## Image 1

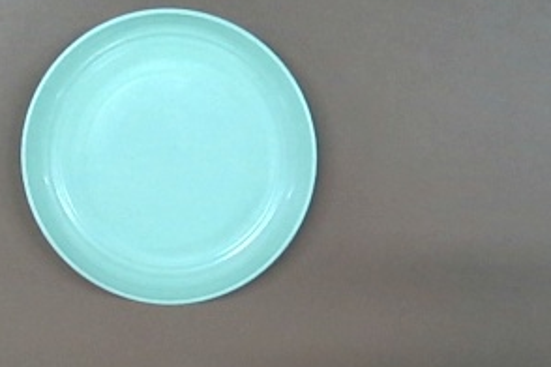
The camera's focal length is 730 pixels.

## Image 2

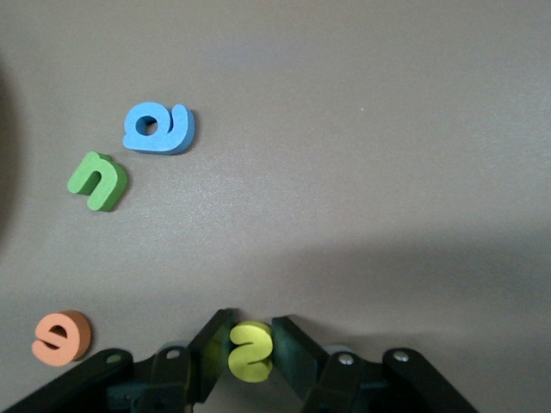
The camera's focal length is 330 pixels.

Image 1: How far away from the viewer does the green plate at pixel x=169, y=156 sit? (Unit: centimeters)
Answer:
50.9 cm
